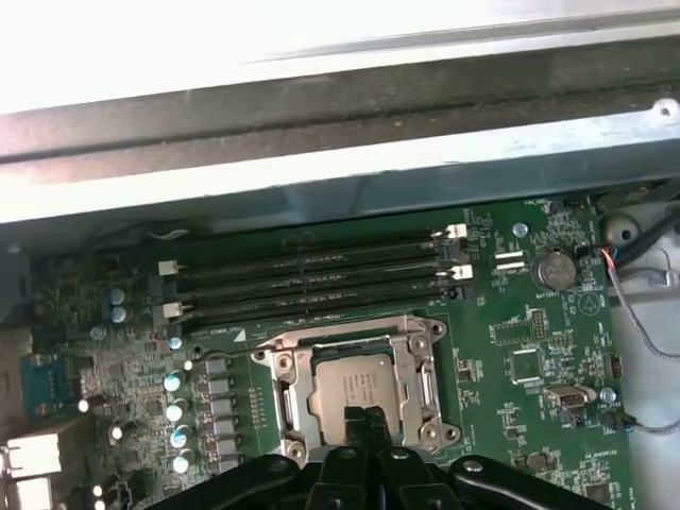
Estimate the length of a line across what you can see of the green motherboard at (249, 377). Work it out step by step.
True size ≈ 30.3 cm
Endpoints: (32, 393), (616, 351)
Size in the image = √((616 - 32)² + (393 - 351)²) = 586 px
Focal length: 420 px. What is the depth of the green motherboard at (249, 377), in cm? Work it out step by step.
Distance = focal length × true size / size in the image = 420 × 30.3 / 586 = 21.7 cm
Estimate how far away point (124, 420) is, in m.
0.216
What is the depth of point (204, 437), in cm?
21.6
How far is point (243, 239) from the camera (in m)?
0.220
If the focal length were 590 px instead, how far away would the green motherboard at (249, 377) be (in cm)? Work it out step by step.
Distance = focal length × true size / size in the image = 590 × 30.3 / 586 = 30.5 cm
